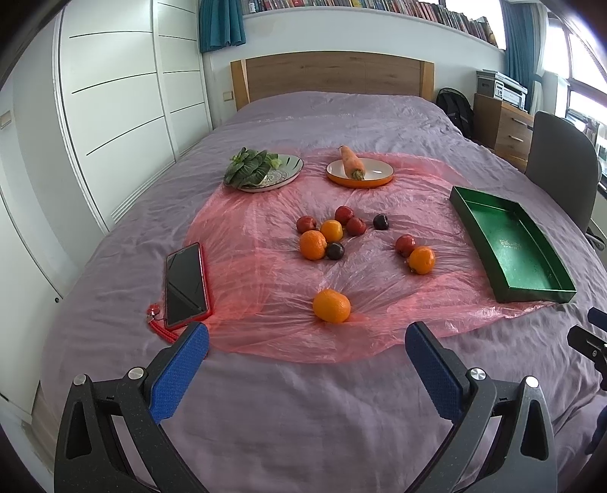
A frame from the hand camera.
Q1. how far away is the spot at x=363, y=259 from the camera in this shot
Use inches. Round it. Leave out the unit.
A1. 13

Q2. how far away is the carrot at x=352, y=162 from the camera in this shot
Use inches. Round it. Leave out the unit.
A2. 20

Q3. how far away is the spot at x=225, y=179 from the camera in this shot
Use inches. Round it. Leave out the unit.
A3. 21

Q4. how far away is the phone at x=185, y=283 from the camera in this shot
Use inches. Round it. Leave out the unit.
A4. 13

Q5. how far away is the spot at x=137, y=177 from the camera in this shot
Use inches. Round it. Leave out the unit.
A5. 35

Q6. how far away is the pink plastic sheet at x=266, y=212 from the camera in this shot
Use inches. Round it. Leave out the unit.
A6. 17

